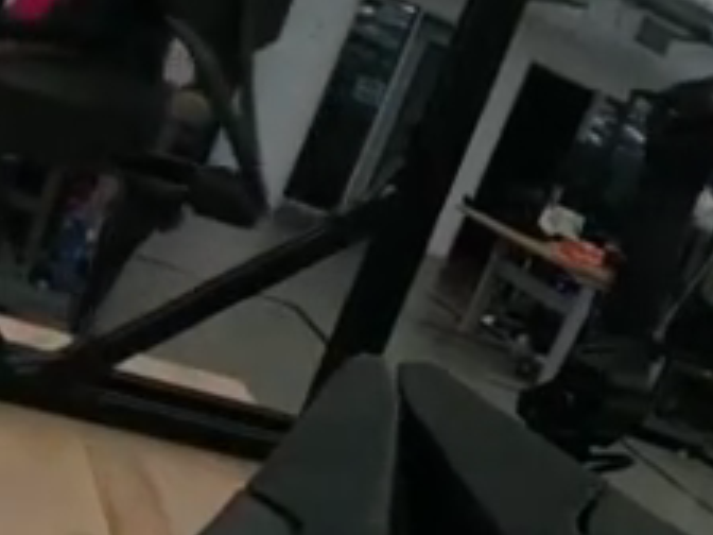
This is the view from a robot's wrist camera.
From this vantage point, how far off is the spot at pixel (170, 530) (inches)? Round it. 26 in
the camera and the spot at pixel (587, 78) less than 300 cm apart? no
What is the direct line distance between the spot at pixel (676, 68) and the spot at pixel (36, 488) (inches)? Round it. 215 in
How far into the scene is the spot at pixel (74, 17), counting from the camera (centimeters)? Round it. 45 cm
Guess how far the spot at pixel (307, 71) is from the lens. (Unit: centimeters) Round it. 544 cm
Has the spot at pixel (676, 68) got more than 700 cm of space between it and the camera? no
